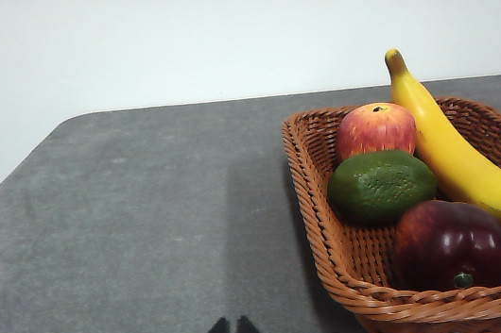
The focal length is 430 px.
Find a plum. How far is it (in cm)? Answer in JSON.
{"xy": [452, 245], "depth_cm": 24.6}
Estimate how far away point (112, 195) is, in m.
0.453
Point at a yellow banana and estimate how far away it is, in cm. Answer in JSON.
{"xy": [455, 151], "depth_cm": 35.4}
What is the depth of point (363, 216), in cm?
32.4
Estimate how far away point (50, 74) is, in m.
0.675
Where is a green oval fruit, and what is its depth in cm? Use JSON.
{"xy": [382, 185], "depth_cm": 31.4}
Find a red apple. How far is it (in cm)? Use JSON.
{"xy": [375, 128], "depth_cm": 36.1}
